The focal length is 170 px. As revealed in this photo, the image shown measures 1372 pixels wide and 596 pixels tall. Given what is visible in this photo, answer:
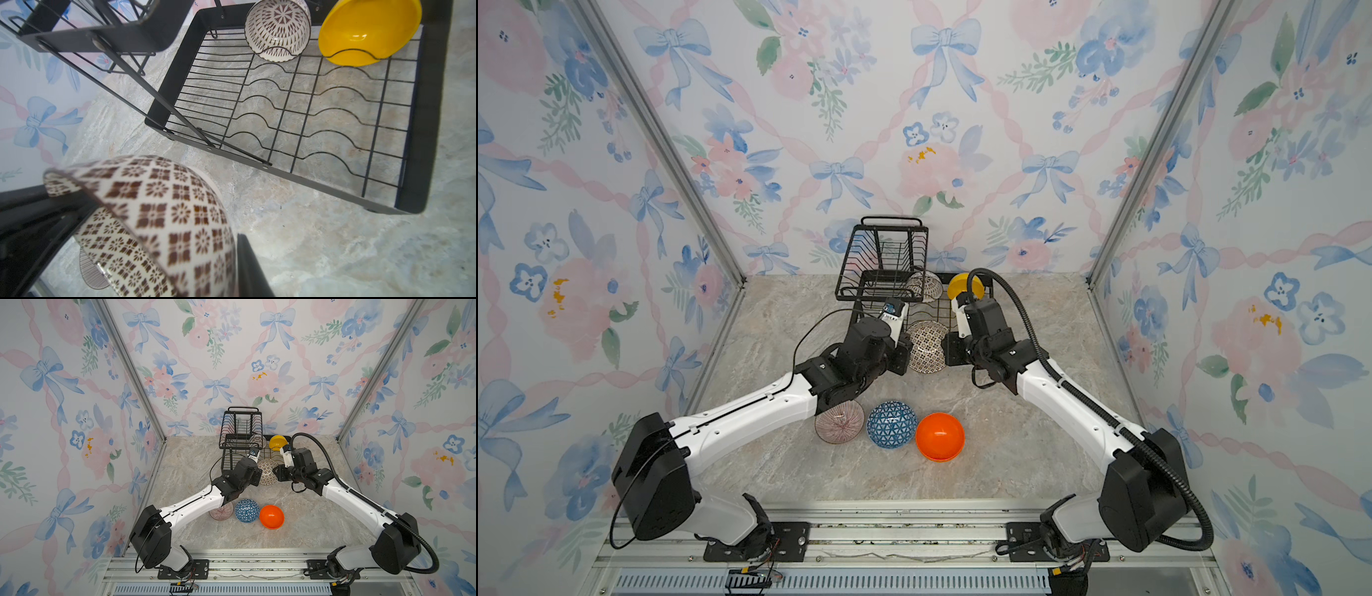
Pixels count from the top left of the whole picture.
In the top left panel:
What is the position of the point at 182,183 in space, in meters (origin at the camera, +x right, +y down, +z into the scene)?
(-0.018, 0.014, 0.073)

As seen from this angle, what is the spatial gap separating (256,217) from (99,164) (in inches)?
9.88

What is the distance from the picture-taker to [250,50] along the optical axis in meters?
0.37

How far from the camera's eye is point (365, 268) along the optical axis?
20.9cm

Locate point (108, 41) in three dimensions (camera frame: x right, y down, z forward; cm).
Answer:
(-7.1, -6.2, 10.2)

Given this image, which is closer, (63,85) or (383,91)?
(383,91)

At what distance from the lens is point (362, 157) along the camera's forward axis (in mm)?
241

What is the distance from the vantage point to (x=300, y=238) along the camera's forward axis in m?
0.24

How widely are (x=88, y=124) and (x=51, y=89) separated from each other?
155 millimetres

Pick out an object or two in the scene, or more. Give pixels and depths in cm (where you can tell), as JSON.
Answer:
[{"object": "black wire dish rack", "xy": [424, 128]}, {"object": "plain yellow bowl", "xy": [368, 30], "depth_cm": 25.2}]

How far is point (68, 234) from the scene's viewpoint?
0.10m

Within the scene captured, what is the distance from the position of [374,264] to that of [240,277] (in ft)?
0.80

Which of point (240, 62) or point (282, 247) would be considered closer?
point (282, 247)

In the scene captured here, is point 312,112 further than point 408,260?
Yes

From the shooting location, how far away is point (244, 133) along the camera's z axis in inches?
12.53

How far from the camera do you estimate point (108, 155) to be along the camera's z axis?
44.4 cm

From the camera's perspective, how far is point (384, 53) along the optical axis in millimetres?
248

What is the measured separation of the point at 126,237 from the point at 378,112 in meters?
0.34
